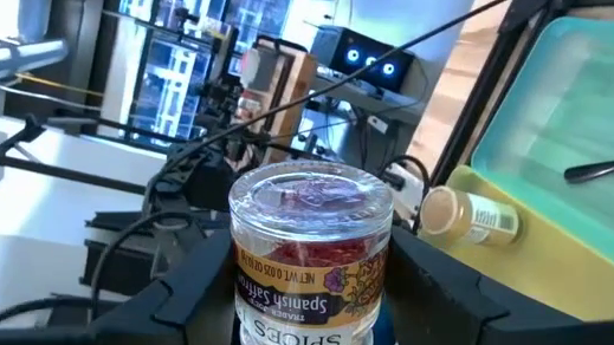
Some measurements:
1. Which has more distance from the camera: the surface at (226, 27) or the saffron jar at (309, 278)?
surface at (226, 27)
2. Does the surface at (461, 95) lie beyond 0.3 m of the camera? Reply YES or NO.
YES
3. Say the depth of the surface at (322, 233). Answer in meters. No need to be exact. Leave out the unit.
0.08
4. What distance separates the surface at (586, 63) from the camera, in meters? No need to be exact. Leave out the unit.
0.46
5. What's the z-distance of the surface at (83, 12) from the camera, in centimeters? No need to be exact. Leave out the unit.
366
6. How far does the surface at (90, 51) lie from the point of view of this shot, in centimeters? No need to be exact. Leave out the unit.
373
